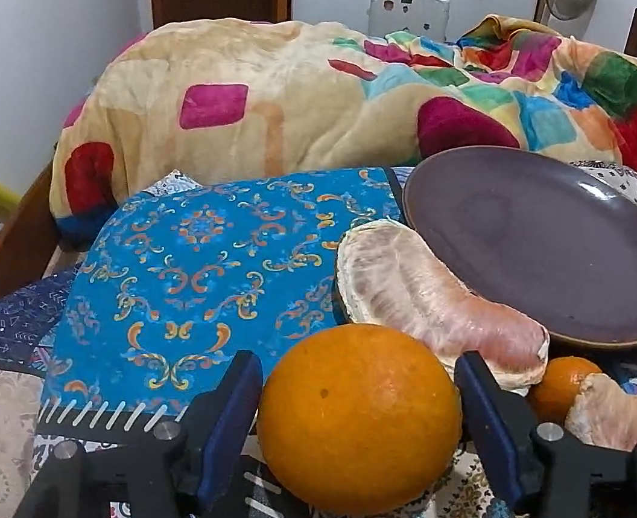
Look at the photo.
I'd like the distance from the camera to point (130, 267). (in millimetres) 200
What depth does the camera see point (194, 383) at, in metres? 0.146
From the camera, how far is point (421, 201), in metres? 0.212
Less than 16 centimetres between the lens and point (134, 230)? Nope
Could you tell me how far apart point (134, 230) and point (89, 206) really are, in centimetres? 33.3
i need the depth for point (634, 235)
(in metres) 0.193
